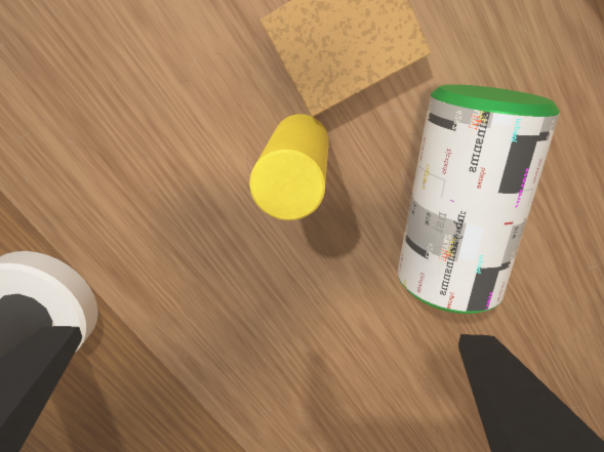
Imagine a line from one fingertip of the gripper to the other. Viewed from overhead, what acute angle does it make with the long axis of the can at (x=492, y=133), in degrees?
86
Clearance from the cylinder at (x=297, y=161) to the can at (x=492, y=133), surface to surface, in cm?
5
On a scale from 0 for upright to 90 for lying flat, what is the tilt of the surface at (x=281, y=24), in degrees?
90
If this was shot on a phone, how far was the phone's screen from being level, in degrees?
26
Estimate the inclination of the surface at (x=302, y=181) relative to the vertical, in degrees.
90
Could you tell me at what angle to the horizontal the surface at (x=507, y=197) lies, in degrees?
14
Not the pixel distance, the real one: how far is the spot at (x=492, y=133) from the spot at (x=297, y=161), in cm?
10
